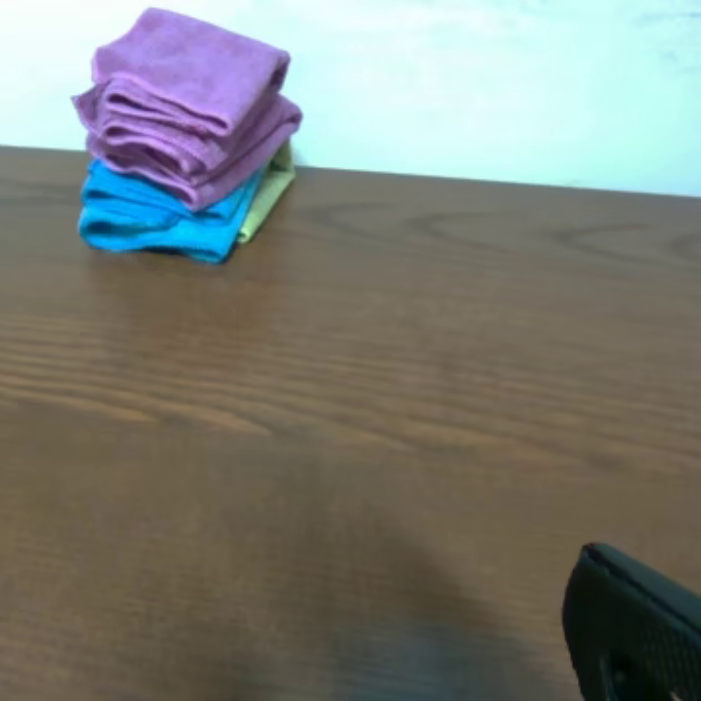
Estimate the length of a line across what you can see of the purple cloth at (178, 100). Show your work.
Real size: about 14.3 cm
Endpoints: (93, 58), (274, 149)
Apparent size = sqrt((274 - 93)^2 + (149 - 58)^2) = 203 px
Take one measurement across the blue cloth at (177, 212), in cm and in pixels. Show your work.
Real size: about 11.6 cm
Endpoints: (83, 207), (245, 216)
Apparent size = sqrt((245 - 83)^2 + (216 - 207)^2) = 162 px
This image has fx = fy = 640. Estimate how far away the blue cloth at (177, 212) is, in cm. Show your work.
Depth = focal length * real size / apparent size = 640 * 11.6 / 162 = 45.8 cm
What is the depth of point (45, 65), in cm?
58.8
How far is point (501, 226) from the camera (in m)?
0.52
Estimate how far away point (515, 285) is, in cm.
44.8
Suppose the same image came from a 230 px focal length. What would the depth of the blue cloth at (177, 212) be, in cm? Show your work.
Depth = focal length * real size / apparent size = 230 * 11.6 / 162 = 16.5 cm
